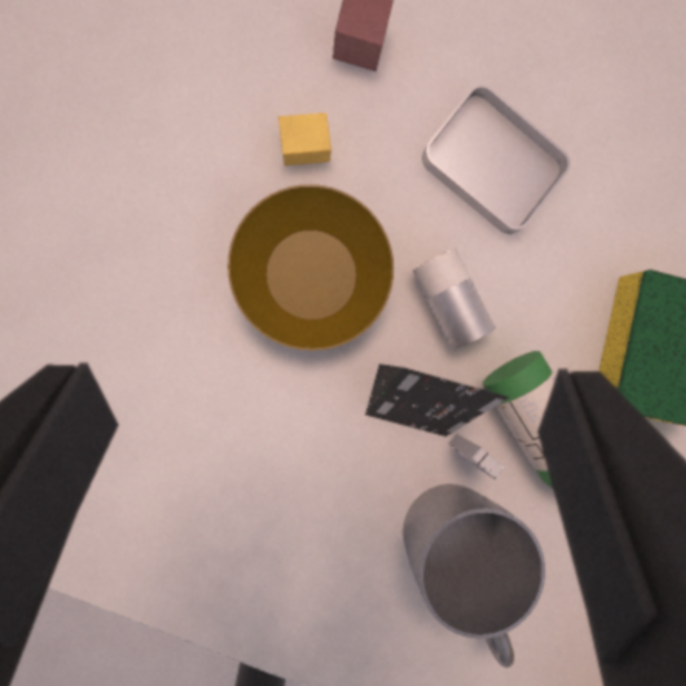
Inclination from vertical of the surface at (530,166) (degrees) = 90°
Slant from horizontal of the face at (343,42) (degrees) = 89°
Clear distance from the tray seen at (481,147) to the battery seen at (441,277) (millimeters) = 37 mm
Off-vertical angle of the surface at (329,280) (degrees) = 90°
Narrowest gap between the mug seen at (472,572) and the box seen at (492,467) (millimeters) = 14 mm
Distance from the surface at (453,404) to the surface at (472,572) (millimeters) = 141 mm
